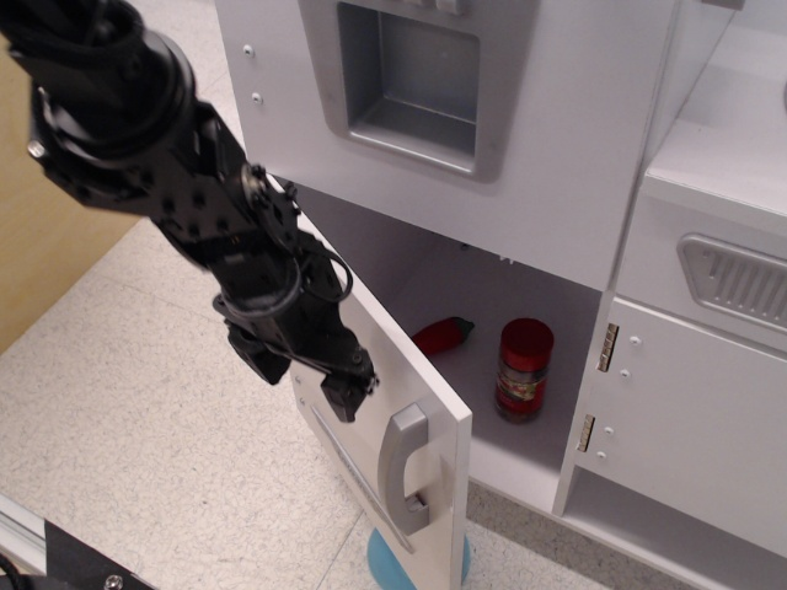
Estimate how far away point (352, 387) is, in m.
0.401
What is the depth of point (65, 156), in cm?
24.9
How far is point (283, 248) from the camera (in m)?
0.332
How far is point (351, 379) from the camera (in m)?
0.396
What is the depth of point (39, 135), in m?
0.247
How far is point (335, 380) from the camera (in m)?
0.394
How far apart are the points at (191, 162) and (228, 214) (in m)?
0.032
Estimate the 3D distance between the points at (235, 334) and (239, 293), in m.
0.075
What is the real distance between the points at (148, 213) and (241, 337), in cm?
14.2
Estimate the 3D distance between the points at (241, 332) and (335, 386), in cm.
6.8
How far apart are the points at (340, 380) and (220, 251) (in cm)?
10.1
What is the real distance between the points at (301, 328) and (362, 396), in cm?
7.3
